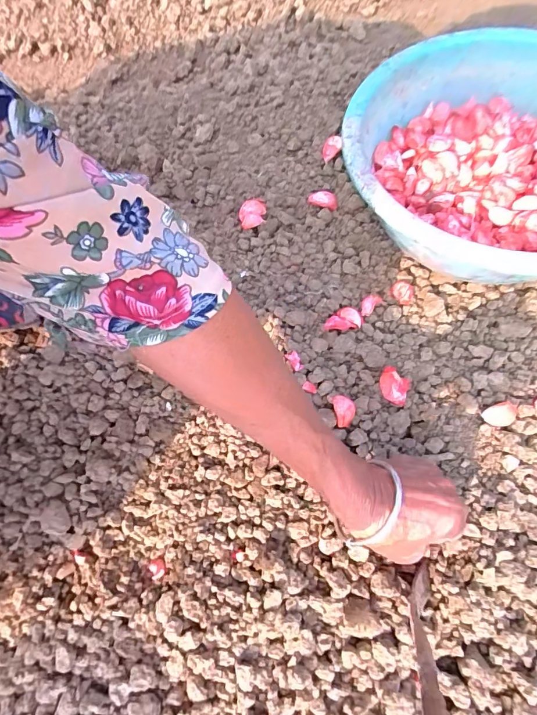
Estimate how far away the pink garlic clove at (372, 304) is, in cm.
46.0
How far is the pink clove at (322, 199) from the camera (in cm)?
53.0
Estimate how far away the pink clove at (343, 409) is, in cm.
41.5
